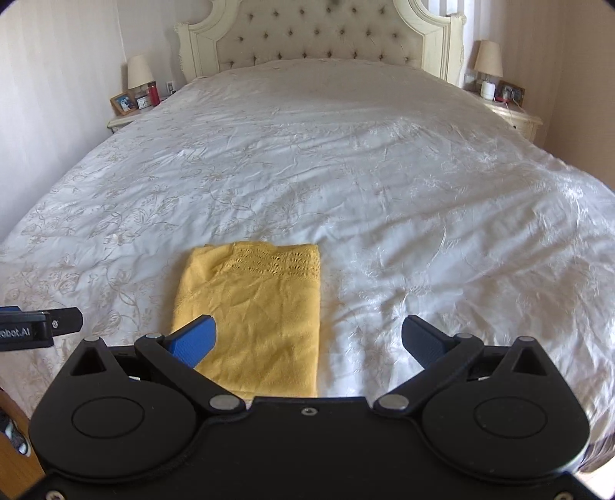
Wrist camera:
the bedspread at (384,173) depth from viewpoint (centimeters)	59.3
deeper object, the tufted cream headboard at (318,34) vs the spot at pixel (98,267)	tufted cream headboard at (318,34)
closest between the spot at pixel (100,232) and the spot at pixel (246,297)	spot at pixel (246,297)
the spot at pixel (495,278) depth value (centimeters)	36.2
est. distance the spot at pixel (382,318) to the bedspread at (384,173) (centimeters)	36.5
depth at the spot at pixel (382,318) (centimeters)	34.3
